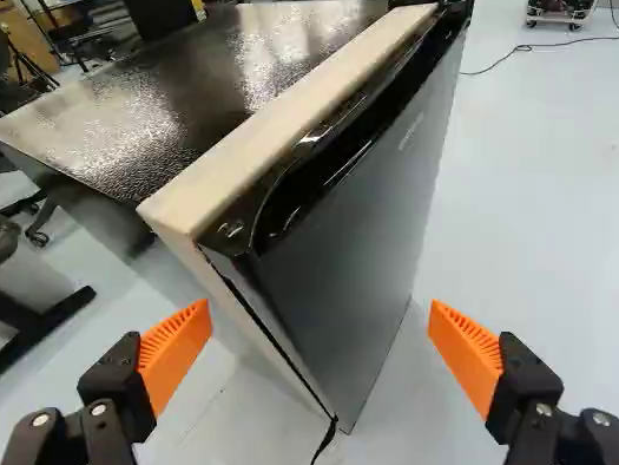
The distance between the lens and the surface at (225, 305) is 25.5 centimeters.
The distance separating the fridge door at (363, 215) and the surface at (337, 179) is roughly 7.3 centimeters.
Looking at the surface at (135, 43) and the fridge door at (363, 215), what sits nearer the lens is the fridge door at (363, 215).
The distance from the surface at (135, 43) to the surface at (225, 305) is 462.8 centimeters.
